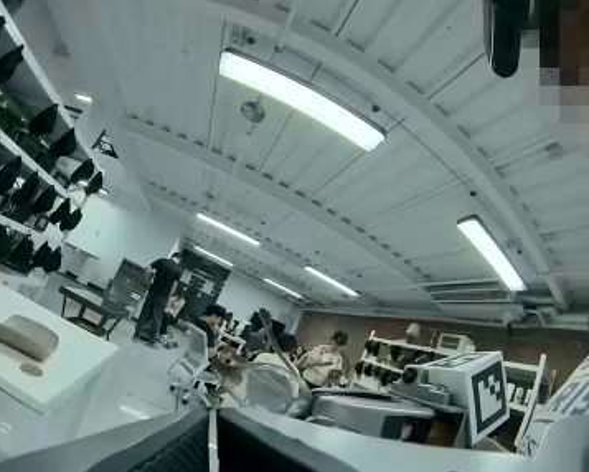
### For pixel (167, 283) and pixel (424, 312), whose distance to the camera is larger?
Pixel (424, 312)

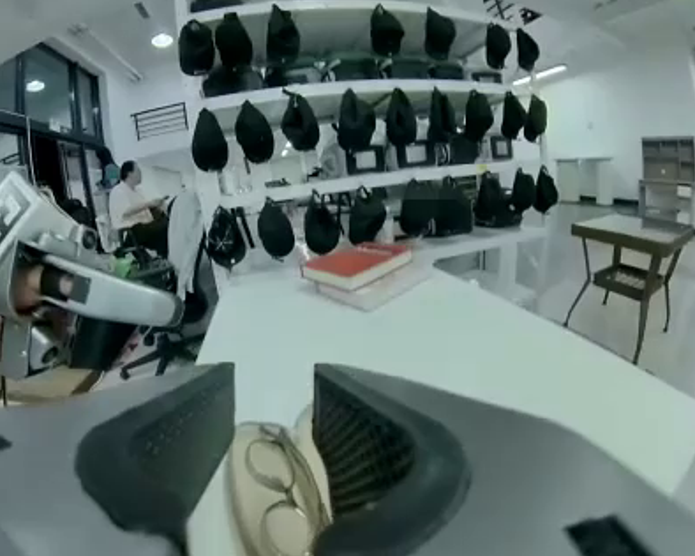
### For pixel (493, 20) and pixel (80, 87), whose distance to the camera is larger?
Pixel (80, 87)

